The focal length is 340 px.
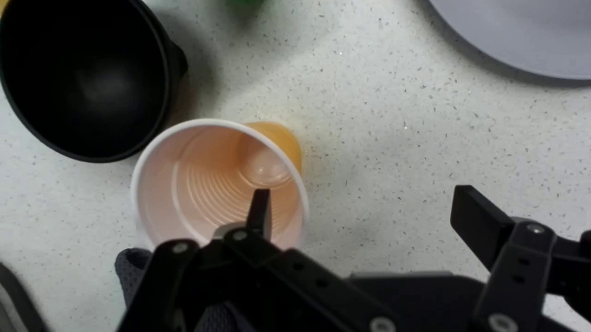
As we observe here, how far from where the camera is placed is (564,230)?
270 millimetres

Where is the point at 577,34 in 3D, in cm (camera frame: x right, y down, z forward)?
(19.0, -8.7, 23.0)

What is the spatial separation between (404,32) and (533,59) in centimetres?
8.8

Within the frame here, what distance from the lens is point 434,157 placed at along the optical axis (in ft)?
0.877

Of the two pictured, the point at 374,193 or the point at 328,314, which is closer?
the point at 328,314

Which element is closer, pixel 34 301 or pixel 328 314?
pixel 328 314

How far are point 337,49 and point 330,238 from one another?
158 mm

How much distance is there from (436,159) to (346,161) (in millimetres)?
70

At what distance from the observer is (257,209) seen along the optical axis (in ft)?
0.450

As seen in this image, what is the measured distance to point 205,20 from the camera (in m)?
0.261

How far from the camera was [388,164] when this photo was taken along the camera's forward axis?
10.75 inches

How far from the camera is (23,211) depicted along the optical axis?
328 mm

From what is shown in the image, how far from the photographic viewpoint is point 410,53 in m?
0.250

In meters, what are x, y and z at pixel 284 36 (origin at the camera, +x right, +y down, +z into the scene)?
(-0.011, -0.096, 0.257)

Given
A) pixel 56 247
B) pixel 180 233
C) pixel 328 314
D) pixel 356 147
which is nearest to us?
pixel 328 314

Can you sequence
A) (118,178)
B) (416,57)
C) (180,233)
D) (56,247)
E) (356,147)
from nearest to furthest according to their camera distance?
1. (180,233)
2. (416,57)
3. (356,147)
4. (118,178)
5. (56,247)

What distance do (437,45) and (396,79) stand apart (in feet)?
0.118

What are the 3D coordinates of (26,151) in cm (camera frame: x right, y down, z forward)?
(-25.1, -1.0, 31.1)

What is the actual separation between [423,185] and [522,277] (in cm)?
19.8

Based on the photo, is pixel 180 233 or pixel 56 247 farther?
pixel 56 247

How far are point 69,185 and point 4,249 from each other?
0.367 ft

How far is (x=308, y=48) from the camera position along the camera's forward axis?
25.8cm

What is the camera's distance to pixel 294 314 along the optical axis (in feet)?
0.279
